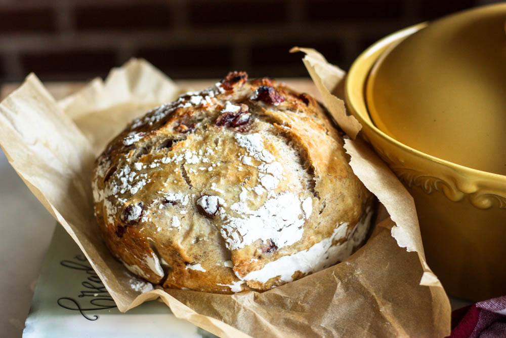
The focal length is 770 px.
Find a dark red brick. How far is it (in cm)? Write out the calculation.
Position in the image: (123, 17)
Edge pixels: (76, 18), (171, 15)
Apparent span = sqrt((171 - 76)**2 + (18 - 15)**2) = 95 px
Physical span ~ 19.5 cm
Distance = focal length * physical span / apparent span = 770 * 19.5 / 95 = 158.1 cm
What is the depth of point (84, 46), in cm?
161.0
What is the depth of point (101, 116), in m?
1.110
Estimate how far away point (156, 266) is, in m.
0.846
